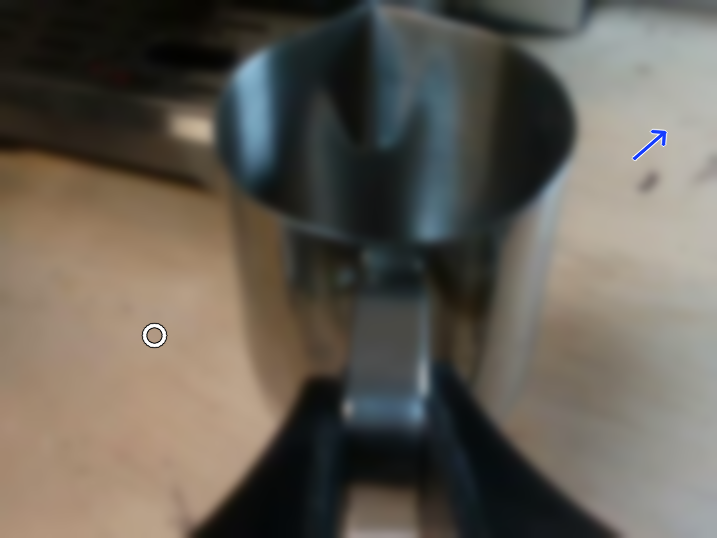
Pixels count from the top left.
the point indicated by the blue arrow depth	36.6 cm
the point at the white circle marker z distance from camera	35.3 cm
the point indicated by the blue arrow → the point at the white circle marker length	28.8 cm
